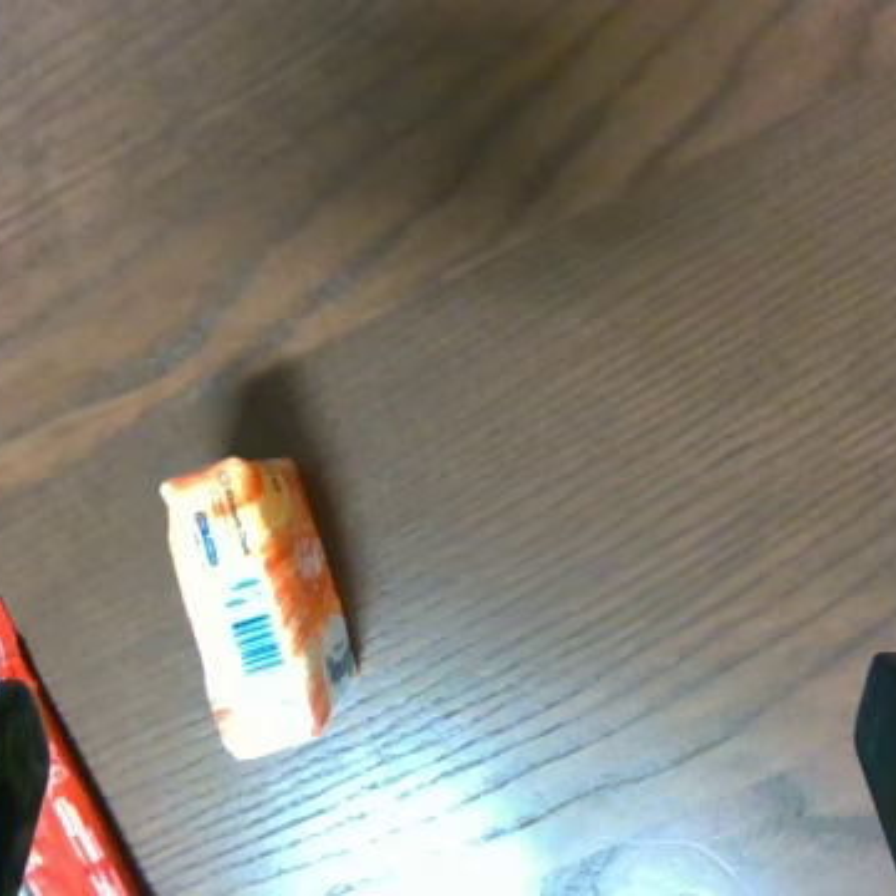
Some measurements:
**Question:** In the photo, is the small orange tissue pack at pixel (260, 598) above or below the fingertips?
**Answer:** above

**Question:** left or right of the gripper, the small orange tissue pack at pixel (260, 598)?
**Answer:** left

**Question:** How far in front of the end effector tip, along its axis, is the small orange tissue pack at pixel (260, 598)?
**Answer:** 0.097 metres

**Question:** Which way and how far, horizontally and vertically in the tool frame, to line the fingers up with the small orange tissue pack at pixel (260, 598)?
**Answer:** left: 0.044 metres / down: 0.049 metres

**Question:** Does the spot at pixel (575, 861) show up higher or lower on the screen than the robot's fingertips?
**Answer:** lower

